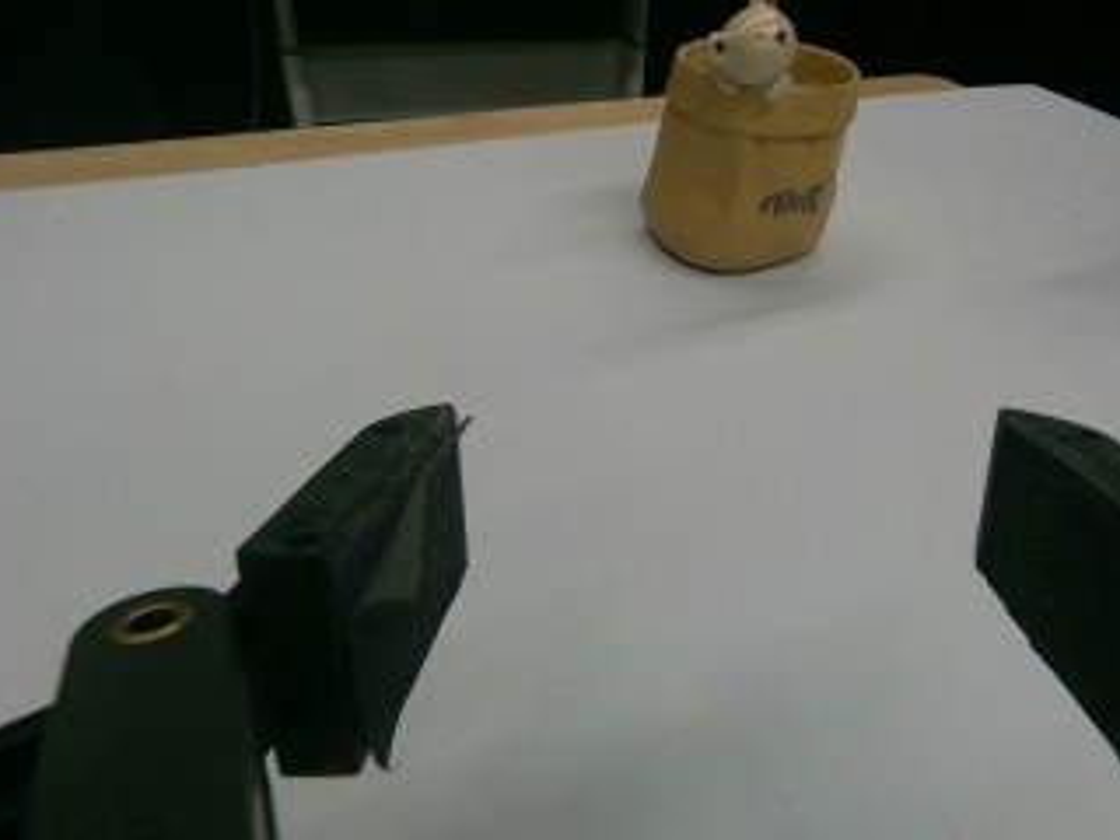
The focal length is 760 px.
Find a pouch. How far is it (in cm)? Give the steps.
Location: (750, 166)
Endpoints: (662, 118), (839, 160)
Apparent size = sqrt((839 - 662)^2 + (160 - 118)^2) = 182 px
Physical size ≈ 7.5 cm
Depth = focal length * physical size / apparent size = 760 * 7.5 / 182 = 31.3 cm
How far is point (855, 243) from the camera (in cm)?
36.6
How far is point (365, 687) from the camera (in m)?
0.07
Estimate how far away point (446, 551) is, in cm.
8.9
